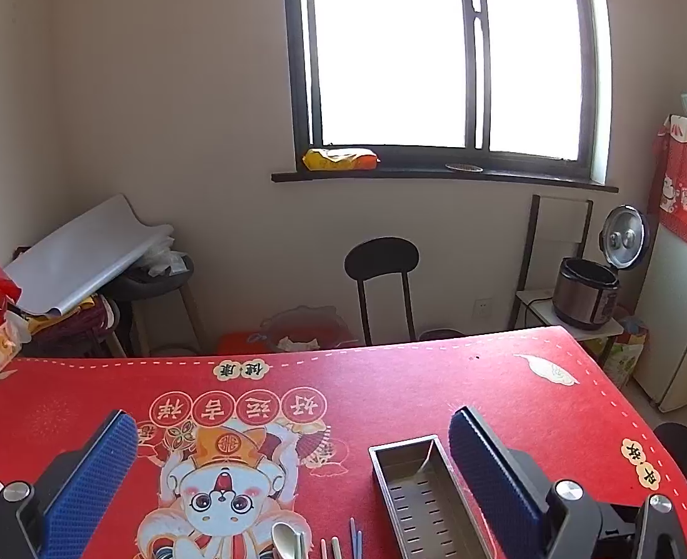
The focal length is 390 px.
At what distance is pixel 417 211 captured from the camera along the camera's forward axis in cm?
139.5

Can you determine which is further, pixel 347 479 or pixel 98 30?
pixel 98 30

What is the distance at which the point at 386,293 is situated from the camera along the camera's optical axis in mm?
1505

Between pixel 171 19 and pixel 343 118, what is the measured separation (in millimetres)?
718

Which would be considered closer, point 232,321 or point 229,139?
point 229,139

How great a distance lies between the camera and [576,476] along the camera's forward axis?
1.438ft

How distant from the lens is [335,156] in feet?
4.21

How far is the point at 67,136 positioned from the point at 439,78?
1408 millimetres

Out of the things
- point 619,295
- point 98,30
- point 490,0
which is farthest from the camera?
point 619,295

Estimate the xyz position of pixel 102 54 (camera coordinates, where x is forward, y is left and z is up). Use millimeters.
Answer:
(965, 785, 798)

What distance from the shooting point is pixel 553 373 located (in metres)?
0.65

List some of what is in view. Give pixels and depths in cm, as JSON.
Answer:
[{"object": "red printed table mat", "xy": [356, 379], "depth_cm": 65.2}, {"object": "perforated steel utensil tray", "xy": [437, 541], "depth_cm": 37.3}]

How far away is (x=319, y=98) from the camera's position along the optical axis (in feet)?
4.19

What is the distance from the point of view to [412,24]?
1.22 metres

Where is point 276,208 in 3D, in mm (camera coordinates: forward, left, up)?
(1309, 228, 246)

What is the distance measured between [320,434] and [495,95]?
4.846ft

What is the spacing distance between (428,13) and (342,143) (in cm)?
65.1

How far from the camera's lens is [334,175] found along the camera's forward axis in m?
1.28
